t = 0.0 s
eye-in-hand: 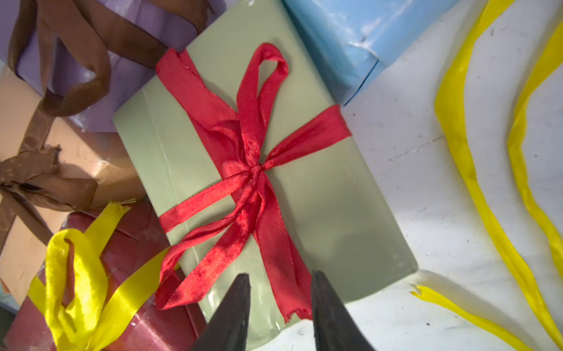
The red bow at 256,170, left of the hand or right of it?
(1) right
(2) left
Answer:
2
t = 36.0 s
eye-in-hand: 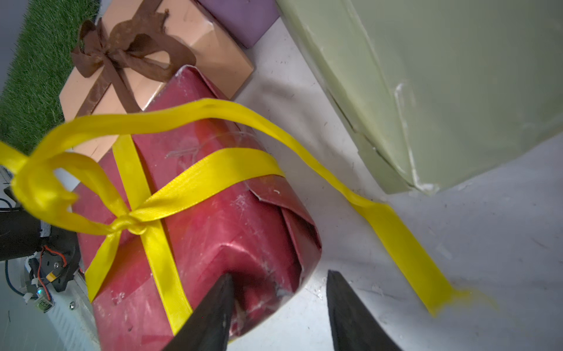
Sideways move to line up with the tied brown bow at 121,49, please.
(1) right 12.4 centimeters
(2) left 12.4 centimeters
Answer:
2
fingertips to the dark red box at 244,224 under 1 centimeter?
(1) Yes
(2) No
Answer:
2
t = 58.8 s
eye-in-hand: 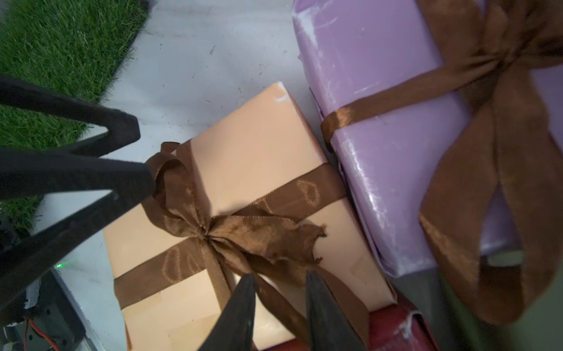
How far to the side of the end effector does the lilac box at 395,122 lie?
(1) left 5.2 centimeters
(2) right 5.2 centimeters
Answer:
2
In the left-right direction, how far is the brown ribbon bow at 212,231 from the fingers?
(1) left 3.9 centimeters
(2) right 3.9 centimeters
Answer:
1
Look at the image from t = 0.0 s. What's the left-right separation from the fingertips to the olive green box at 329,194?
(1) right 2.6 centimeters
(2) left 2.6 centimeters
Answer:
1
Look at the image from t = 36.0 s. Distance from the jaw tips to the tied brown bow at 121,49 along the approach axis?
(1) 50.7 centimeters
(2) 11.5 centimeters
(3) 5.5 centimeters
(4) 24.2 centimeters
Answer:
2
